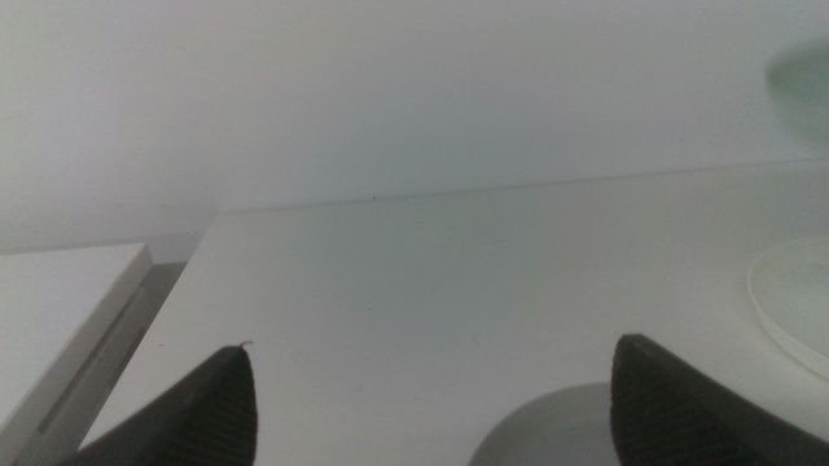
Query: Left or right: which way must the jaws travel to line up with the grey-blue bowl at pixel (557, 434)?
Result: right
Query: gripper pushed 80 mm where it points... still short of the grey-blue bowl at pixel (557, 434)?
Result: yes
